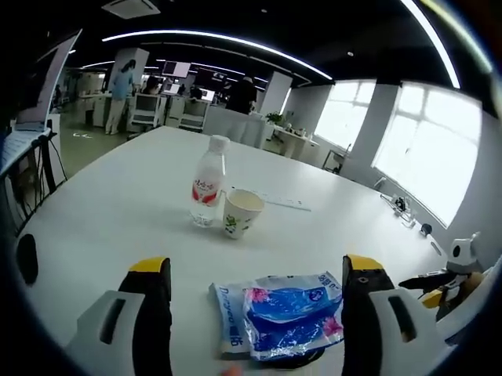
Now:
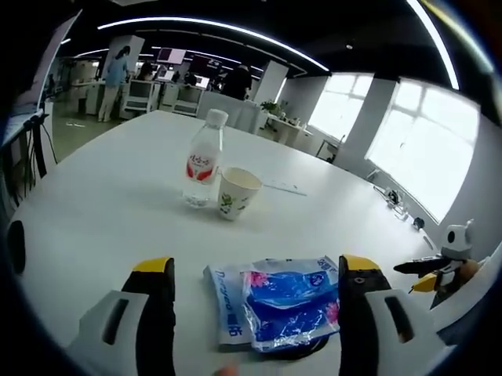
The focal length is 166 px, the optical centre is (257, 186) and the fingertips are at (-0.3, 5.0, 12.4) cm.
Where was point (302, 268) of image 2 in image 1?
[302, 284]
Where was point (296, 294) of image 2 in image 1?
[294, 309]
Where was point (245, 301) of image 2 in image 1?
[246, 315]
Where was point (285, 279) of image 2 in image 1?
[286, 295]
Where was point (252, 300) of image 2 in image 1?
[252, 315]
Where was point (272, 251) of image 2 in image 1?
[275, 268]
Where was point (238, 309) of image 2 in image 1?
[239, 322]
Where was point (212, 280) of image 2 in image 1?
[217, 296]
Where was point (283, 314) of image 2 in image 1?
[281, 327]
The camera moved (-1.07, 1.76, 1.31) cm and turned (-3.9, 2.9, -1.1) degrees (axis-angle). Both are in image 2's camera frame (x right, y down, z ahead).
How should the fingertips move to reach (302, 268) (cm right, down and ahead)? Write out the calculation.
Match in image 1: (302, 284)
Lens distortion: too large to triangulate
Estimated depth ≈ 23.5 cm
Right of the camera ≈ 7.3 cm
Down from the camera ≈ 13.2 cm
From the fingertips = (right, down, depth) - fingertips = (7.3, 13.2, 23.5) - (-0.3, 5.0, 12.4) = (7.6, 8.2, 11.1) cm
Between the fingers? no
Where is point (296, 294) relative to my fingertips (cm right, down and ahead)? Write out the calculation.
Match in image 1: (294, 309)
Lens distortion: too large to triangulate
Estimated depth ≈ 17.2 cm
Right of the camera ≈ 4.9 cm
Down from the camera ≈ 13.6 cm
From the fingertips = (right, down, depth) - fingertips = (4.9, 13.6, 17.2) - (-0.3, 5.0, 12.4) = (5.2, 8.6, 4.8) cm
Between the fingers? no
